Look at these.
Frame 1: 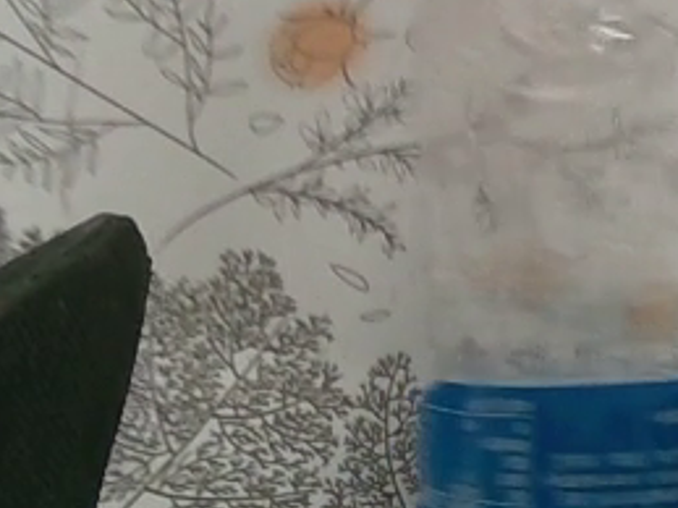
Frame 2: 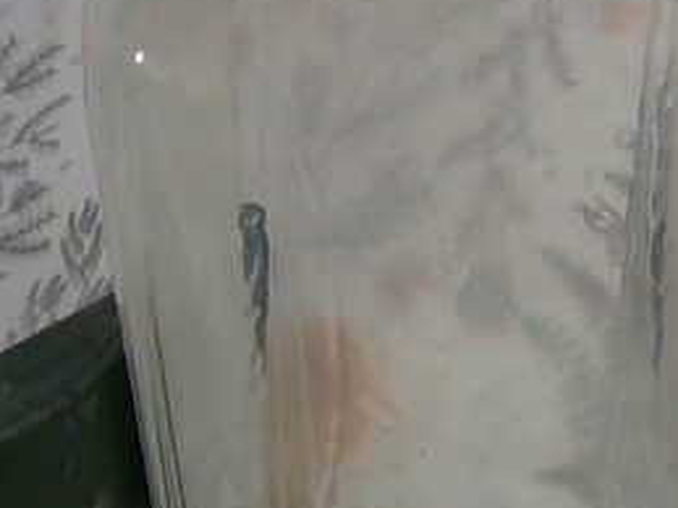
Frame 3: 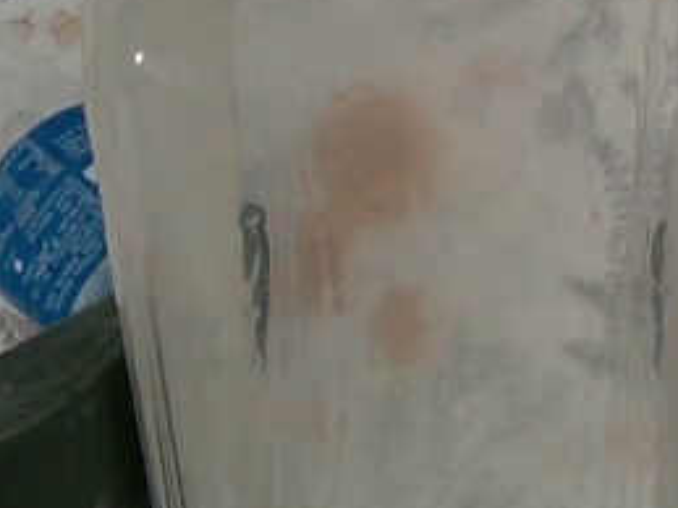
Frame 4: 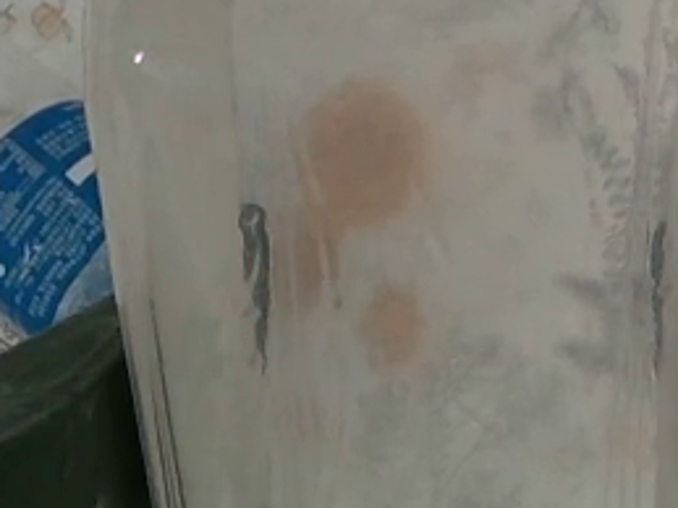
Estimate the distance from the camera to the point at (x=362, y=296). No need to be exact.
3 in
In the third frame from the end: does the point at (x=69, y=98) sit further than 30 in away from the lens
No
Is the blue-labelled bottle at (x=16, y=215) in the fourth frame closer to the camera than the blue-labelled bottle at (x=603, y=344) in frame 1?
No
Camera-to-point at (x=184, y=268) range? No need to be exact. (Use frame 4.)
3 in
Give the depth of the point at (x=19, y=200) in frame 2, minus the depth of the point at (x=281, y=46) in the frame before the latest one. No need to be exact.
12 in
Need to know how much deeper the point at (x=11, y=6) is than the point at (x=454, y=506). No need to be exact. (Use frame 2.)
11 in
